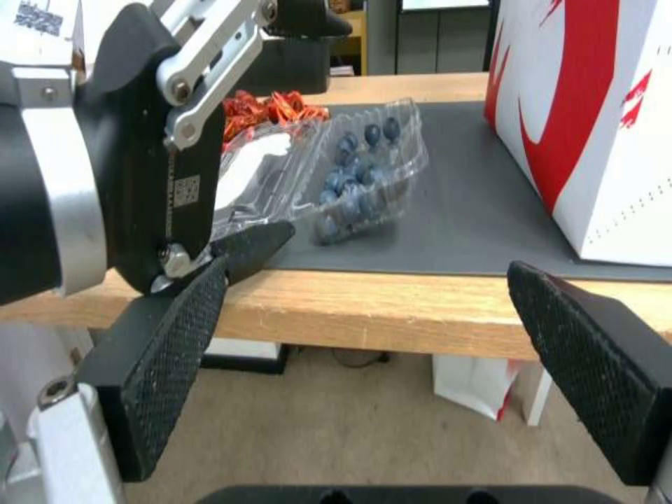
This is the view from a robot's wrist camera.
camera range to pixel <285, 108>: 48.2 centimetres
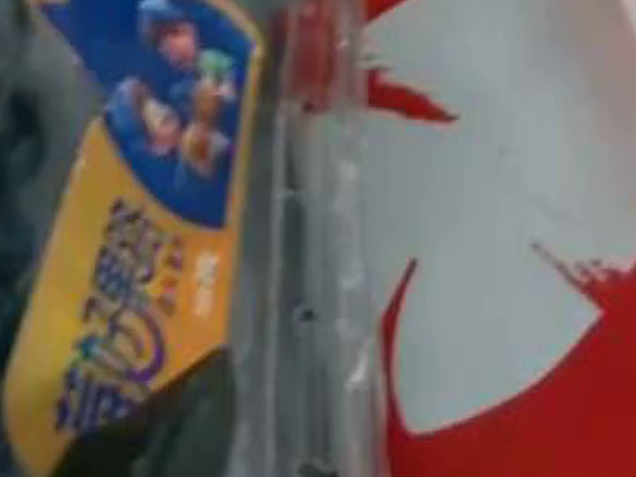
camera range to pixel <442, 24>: 33.2 centimetres
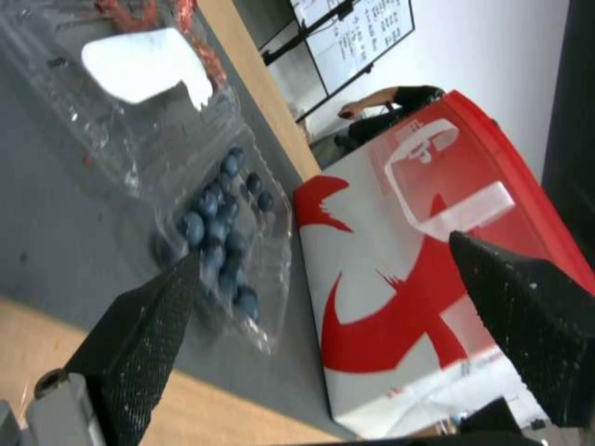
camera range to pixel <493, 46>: 289.3 centimetres
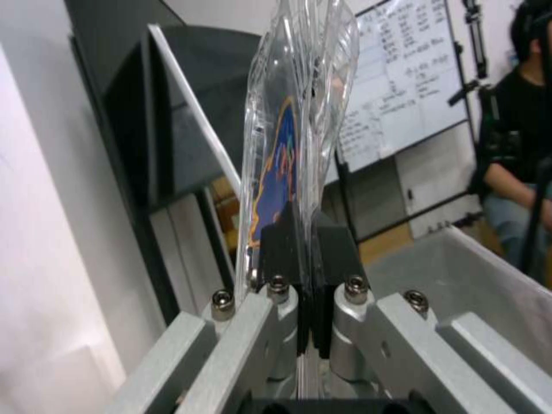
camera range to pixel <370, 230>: 260.9 centimetres
